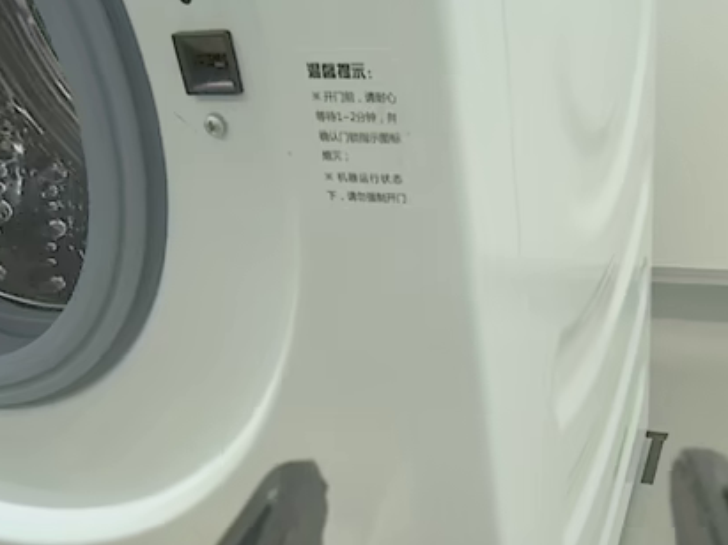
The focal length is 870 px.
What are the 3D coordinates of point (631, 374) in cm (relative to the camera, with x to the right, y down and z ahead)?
(20.2, 7.7, 64.9)

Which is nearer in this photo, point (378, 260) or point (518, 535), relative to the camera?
point (378, 260)

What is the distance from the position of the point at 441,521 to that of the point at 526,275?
111 millimetres

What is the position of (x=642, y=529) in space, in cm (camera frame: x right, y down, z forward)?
(23.5, 22.0, 71.2)

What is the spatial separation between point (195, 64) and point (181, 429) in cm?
18.0

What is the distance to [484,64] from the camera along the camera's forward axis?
0.943 ft

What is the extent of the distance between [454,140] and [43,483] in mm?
334

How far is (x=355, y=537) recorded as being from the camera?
0.391 meters

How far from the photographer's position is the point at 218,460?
418 mm

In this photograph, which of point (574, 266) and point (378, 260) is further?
point (574, 266)

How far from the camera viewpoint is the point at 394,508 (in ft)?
1.220

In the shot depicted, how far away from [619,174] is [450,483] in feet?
0.840

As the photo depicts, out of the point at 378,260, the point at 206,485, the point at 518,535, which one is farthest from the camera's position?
the point at 206,485

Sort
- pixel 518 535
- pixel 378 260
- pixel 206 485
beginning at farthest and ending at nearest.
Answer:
pixel 206 485 > pixel 518 535 > pixel 378 260

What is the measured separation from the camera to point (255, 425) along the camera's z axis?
0.384 m

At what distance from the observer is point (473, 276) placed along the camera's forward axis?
30.3 cm

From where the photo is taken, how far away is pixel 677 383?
2.941ft

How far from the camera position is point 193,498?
42.5 centimetres

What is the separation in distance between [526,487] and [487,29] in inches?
7.60

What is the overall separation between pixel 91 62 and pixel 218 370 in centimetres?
13.5

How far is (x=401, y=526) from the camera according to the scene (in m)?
0.376

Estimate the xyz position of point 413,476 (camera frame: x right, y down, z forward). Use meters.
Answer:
(0.020, 0.085, 0.359)
